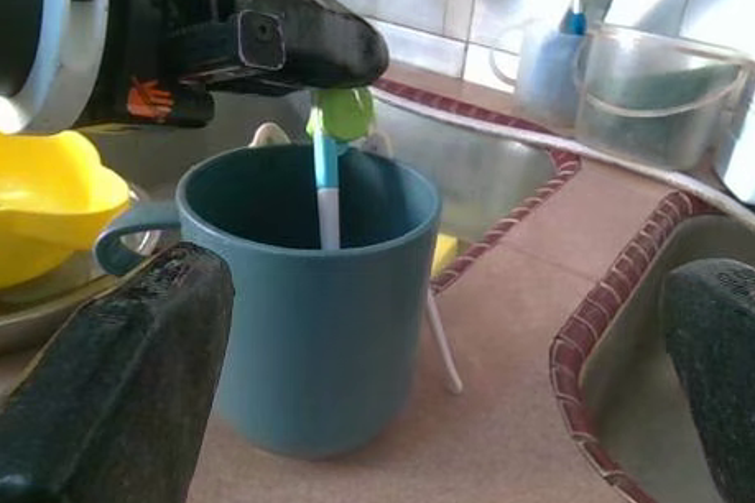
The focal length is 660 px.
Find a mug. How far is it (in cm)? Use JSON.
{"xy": [308, 291], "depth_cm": 18.6}
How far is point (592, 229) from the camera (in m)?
0.419
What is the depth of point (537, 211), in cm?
43.5
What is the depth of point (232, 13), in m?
0.172
